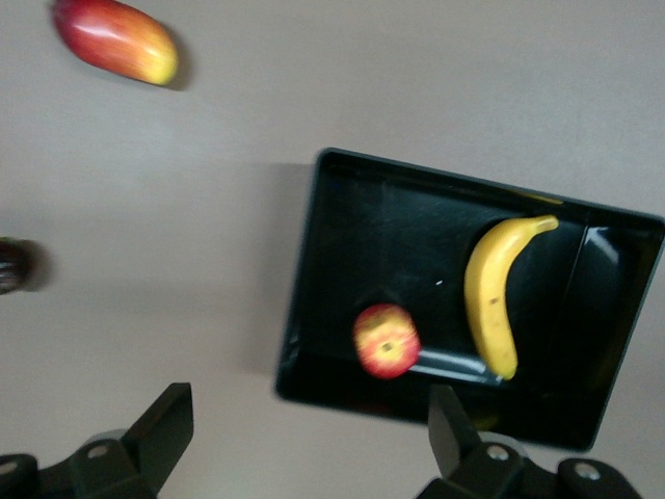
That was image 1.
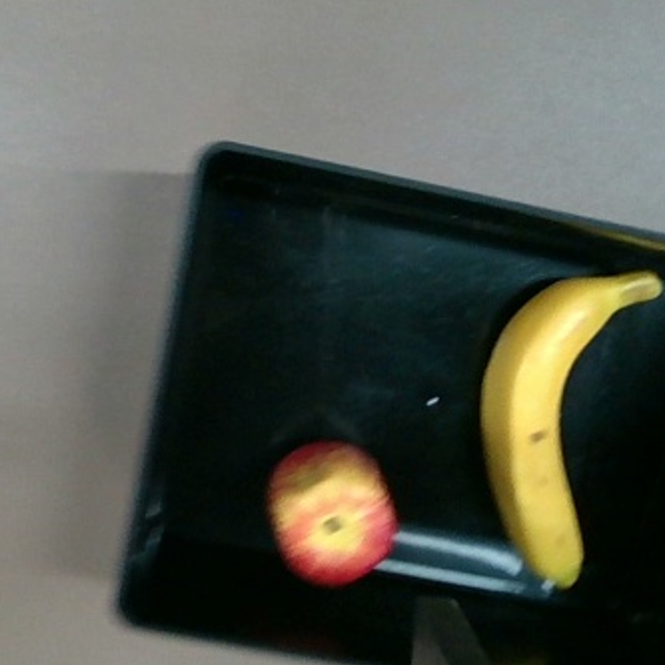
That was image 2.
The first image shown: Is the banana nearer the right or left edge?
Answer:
right
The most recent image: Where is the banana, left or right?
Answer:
right
